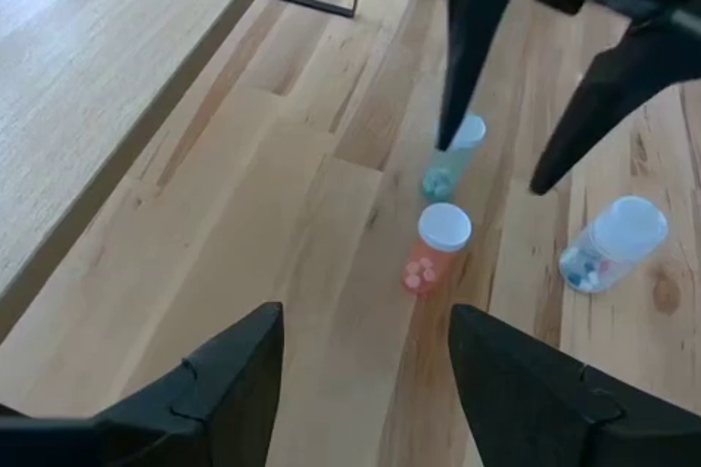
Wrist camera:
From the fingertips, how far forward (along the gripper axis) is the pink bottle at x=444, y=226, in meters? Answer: Around 0.135 m.
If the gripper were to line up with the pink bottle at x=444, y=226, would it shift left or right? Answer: Right.
